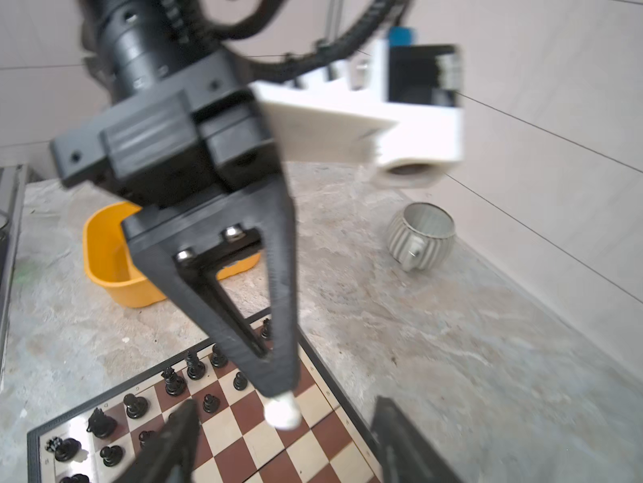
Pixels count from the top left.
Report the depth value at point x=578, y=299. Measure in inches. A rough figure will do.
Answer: About 18 inches.
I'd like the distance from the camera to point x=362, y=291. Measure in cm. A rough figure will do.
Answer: About 43 centimetres.
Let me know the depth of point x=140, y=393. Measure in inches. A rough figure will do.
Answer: About 10 inches.
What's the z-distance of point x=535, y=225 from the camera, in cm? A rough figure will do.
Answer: About 49 centimetres.
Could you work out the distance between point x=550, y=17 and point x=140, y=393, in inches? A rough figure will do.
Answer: About 27 inches.
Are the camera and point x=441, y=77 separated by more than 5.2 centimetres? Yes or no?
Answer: Yes.
